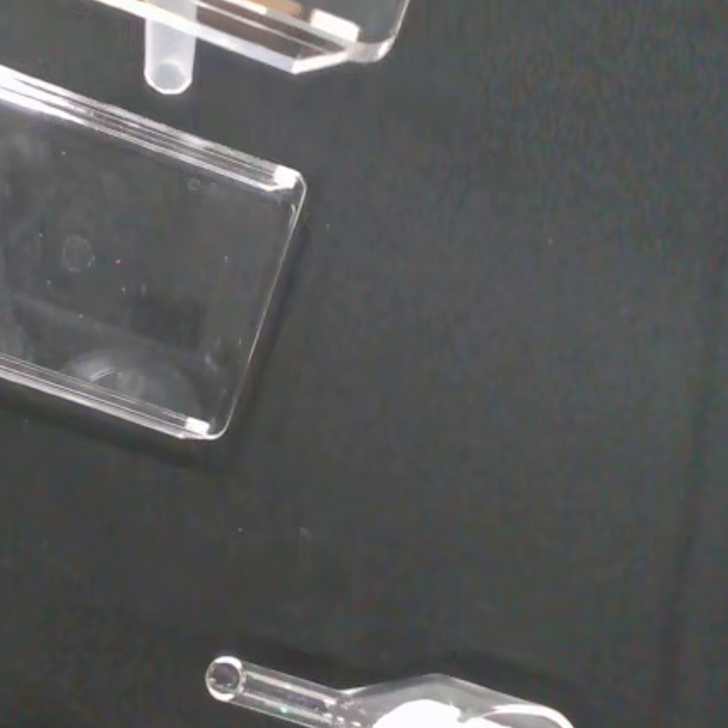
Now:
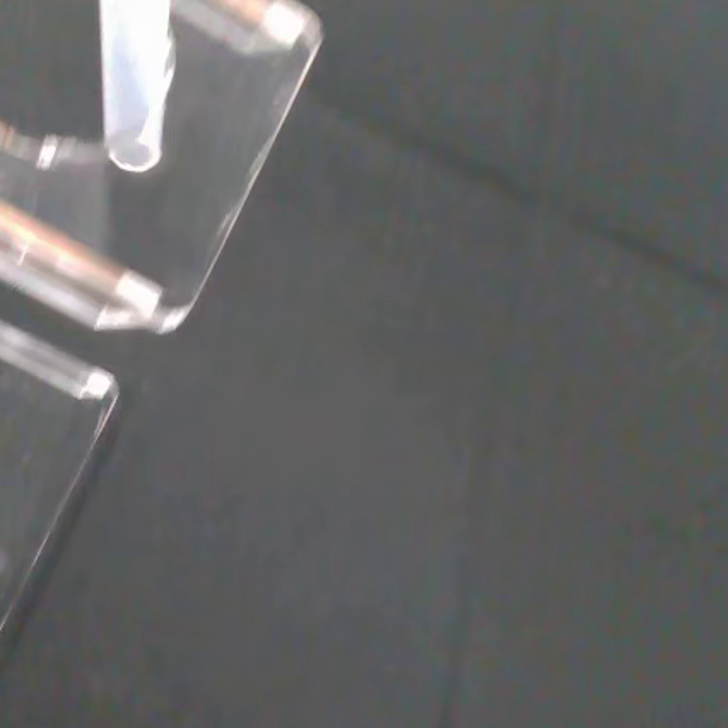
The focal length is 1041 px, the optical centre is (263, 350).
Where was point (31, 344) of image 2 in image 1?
[212, 143]
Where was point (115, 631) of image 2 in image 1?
[337, 416]
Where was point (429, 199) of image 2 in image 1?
out of view
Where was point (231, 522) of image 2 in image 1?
[441, 297]
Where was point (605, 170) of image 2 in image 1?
out of view
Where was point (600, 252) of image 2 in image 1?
out of view
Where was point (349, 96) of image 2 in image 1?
out of view
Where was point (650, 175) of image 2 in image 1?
out of view
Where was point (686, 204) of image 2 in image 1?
out of view
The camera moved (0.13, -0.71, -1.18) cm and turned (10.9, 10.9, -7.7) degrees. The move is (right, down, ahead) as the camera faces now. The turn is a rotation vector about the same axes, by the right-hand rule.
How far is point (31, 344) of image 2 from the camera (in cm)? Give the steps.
Same point in image 1: (212, 143)
Lens distortion: small
With the camera's turn undone = (212, 143) rotated by (-10.9, -10.9, 7.7) degrees = (28, 323)
Shift in y = 323 - 344 = -21 px
Pixels from centre = 323 - 350 = -27 px
Depth = (focal length · move down - pixels from centre · move ahead) / shift = (1041 · (-0.71) - (-27) · (-1.18)) / (-21) = (-739.11 - 31.86) / (-21) = -770.97 / (-21) = 36.7 cm
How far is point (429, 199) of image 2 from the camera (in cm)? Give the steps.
Same point in image 1: out of view, so can't triangulate
Depth by eye ≈ 47.9 cm
